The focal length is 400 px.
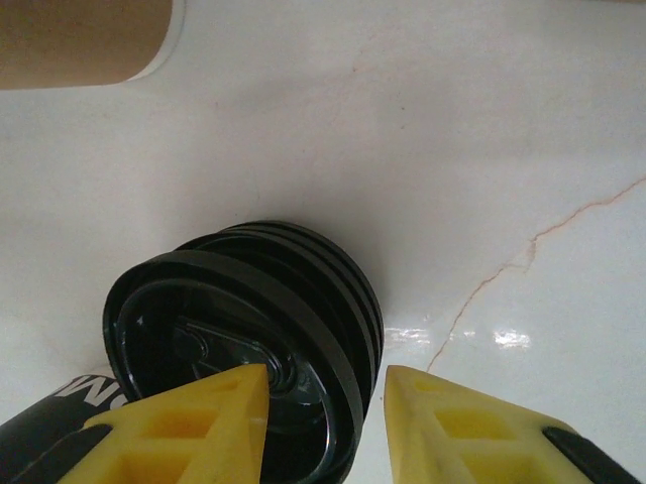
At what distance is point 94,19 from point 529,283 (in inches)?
6.63

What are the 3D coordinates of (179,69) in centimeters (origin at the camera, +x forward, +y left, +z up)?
(15.6, 5.6, 6.9)

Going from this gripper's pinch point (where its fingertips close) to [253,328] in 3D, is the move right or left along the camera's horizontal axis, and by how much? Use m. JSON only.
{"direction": "left", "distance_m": 0.023}

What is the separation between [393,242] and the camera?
0.159m

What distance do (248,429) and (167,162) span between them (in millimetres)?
130

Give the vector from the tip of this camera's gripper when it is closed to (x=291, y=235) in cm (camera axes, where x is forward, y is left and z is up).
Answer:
(4.7, 1.2, 3.6)

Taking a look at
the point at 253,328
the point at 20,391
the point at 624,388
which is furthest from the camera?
the point at 20,391

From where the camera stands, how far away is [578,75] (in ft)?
0.421

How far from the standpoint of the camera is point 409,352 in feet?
0.563

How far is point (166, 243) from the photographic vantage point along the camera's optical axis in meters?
0.182

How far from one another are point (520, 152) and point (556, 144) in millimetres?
12

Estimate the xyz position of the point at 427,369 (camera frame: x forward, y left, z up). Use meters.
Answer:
(0.172, -0.046, -0.056)

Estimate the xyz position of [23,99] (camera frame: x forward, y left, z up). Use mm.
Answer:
(176, 133, 64)

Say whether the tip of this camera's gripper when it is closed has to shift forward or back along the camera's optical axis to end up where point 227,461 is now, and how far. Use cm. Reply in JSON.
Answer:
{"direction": "back", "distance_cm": 3.5}

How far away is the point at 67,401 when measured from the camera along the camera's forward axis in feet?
0.594

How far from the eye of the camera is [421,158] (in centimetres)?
14.7

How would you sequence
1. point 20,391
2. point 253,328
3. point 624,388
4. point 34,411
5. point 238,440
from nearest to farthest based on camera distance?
point 238,440 → point 253,328 → point 624,388 → point 34,411 → point 20,391

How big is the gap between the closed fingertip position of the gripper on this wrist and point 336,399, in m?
0.011

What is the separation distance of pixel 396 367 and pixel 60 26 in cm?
11.8

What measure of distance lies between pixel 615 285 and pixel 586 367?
0.117 feet

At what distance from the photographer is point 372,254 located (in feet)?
0.532

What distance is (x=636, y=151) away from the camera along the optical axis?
0.131 metres

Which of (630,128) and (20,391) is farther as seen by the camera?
(20,391)

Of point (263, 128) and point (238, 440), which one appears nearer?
point (238, 440)

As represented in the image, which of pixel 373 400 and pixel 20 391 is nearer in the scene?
pixel 373 400

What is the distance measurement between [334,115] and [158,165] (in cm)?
8.0

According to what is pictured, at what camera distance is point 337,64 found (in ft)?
0.470
